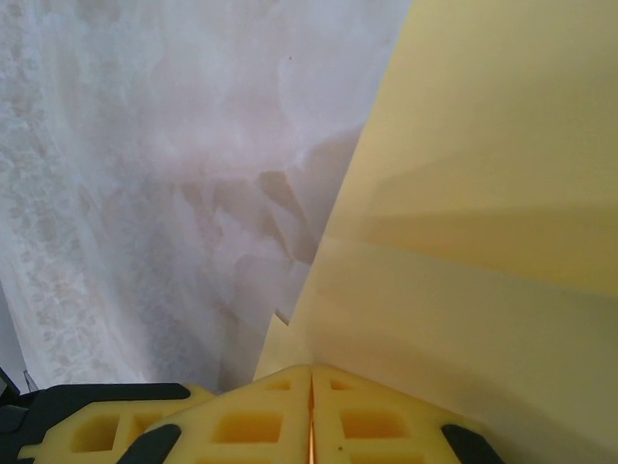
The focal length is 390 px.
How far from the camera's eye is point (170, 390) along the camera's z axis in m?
0.113

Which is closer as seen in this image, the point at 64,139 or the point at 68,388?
the point at 68,388

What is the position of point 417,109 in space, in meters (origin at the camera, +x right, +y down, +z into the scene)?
(0.017, -0.019, 0.060)

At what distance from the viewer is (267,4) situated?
76 mm

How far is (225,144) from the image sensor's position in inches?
3.76

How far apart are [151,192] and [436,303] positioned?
0.100 metres

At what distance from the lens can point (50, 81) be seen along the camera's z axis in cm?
16.9

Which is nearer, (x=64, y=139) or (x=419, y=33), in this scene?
(x=419, y=33)

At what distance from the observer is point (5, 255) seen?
371mm

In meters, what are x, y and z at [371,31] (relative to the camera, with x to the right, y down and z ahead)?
(0.010, -0.032, 0.062)

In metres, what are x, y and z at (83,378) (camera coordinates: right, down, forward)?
(-0.158, 0.102, 0.272)

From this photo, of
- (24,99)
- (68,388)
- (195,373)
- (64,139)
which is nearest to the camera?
(68,388)

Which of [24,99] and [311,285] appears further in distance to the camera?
[24,99]

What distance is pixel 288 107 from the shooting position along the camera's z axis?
0.078 m

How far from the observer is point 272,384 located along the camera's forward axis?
7.9 cm

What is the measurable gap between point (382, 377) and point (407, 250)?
28 mm

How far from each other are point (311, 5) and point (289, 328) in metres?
0.069

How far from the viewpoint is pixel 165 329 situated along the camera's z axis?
0.489ft

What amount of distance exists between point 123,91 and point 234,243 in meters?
0.065

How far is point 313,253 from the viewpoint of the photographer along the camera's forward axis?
0.274 feet

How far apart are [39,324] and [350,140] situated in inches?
14.75

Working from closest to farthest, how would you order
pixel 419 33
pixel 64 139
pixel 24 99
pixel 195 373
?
1. pixel 419 33
2. pixel 195 373
3. pixel 64 139
4. pixel 24 99

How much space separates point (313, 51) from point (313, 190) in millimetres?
26
